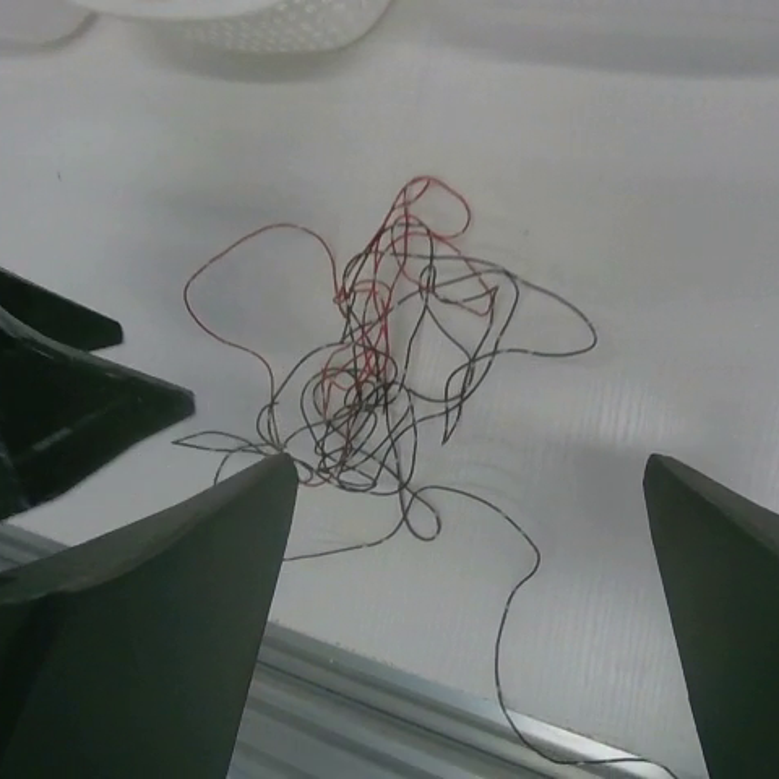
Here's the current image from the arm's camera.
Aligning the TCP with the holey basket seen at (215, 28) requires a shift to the left.
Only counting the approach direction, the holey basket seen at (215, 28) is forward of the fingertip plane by 34.0 centimetres.
